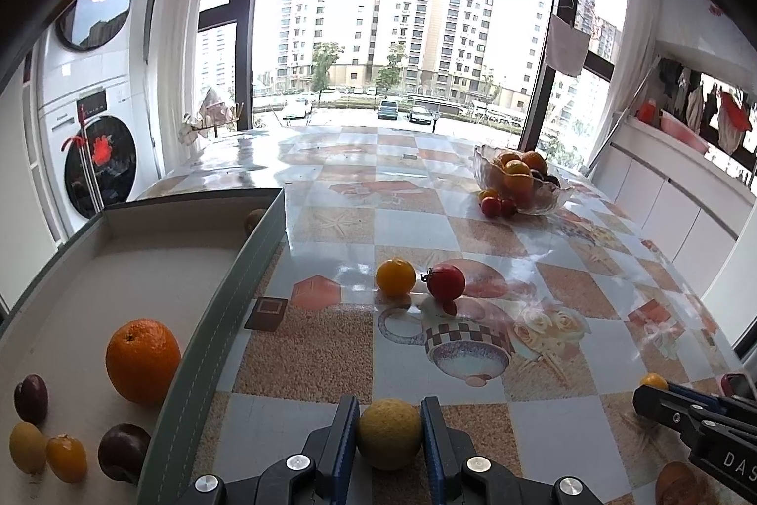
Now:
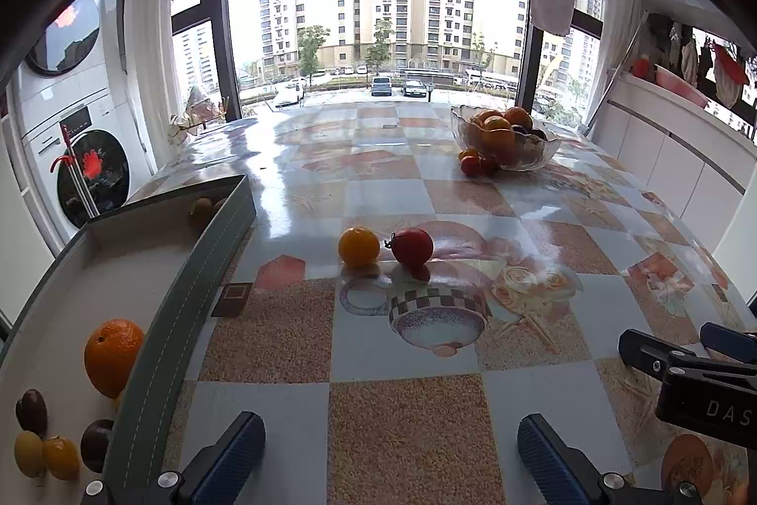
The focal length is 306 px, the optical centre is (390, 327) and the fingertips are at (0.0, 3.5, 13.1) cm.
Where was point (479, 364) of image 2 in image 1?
[506, 395]
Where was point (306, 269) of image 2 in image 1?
[342, 292]
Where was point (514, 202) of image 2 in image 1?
[529, 245]
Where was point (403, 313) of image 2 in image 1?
[438, 344]
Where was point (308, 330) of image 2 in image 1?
[348, 353]
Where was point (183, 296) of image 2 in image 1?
[223, 306]
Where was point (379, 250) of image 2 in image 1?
[414, 282]
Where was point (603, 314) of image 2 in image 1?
[608, 356]
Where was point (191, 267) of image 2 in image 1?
[234, 278]
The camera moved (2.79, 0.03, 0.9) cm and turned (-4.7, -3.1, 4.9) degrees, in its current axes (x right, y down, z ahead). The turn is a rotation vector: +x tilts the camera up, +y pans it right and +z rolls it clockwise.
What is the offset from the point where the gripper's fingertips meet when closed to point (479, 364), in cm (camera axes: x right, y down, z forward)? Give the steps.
Same point in image 1: (506, 395)
Lens distortion: too large to triangulate
Estimated depth ~ 13.4 cm
Right of the camera ~ 4.1 cm
Down from the camera ~ 1.6 cm
From the fingertips = (right, down, depth) - fingertips = (4.1, 1.6, 13.4) - (0.0, 3.5, 13.1) = (4.1, -1.9, 0.3) cm
Between the fingers? maybe
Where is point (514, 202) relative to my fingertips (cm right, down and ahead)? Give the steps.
Same point in image 1: (529, 245)
Lens distortion: large, but it has little effect on this depth
Without the rotation = (529, 245) rotated by (4.7, 3.1, -4.9) degrees = (545, 202)
Disparity in x = 545 - 514 = 31 px
Pixels from centre = 545 - 390 = 155 px
Depth = (focal length * move right - pixels from centre * move ahead) / disparity = (306 * 2.79 - 155 * 0.9) / 31 = (853.74 - 139.5) / 31 = 714.24 / 31 = 23.0 cm
Right of the camera ~ 10.6 cm
Down from the camera ~ -10.7 cm
From the fingertips = (right, down, depth) - fingertips = (10.6, -10.7, 23.0) - (0.0, 3.5, 13.1) = (10.6, -14.2, 9.9) cm
Between the fingers? no
